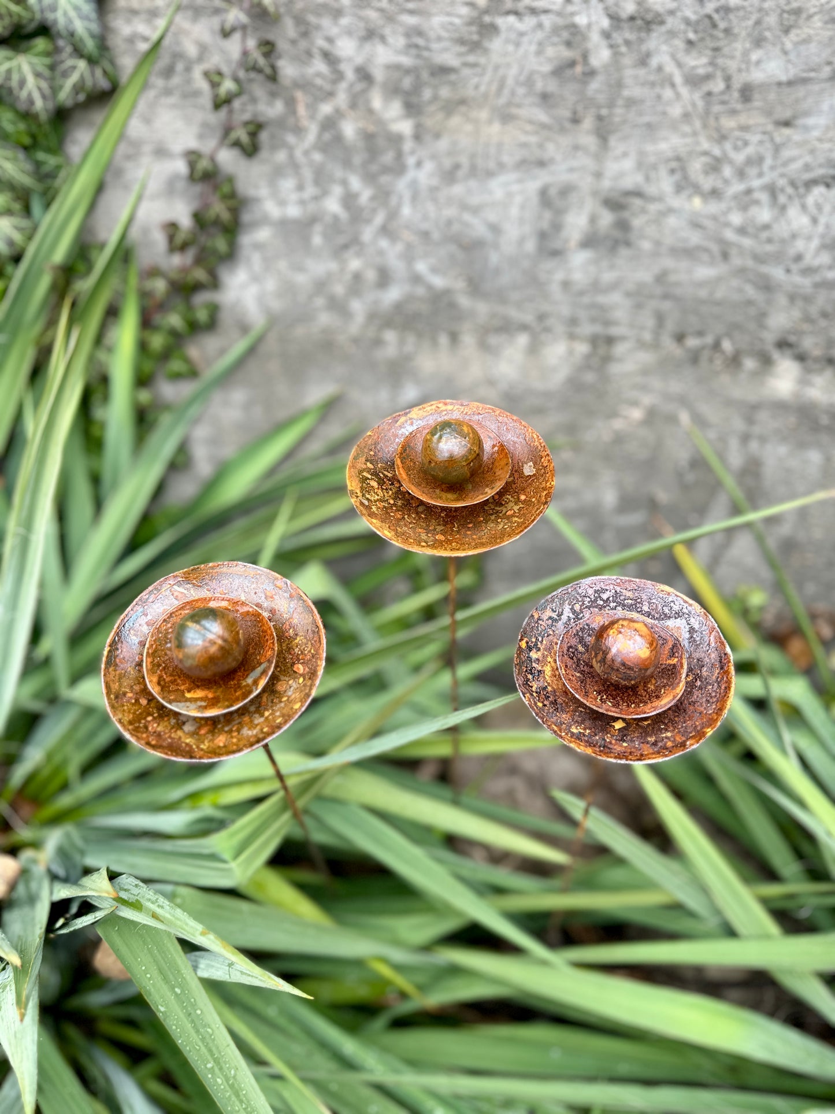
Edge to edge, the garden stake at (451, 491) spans 3.5 inches.
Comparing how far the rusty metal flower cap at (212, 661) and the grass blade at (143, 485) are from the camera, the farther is the grass blade.
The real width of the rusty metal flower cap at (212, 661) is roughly 3.7 inches.
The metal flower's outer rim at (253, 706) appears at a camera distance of 16.9 inches.
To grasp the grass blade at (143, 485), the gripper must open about 0.9 inches.
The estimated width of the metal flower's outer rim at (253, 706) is 3.8 inches.
